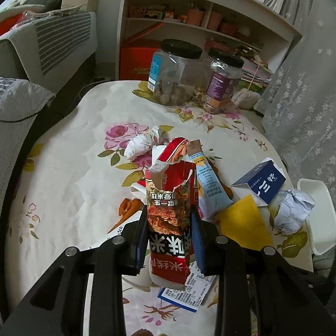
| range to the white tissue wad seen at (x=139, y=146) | 10 inches |
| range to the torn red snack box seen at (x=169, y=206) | 4 inches |
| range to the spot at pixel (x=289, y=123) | 23 inches |
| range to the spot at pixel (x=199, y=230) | 3 inches |
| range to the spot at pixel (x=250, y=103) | 36 inches |
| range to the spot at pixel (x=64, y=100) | 21 inches |
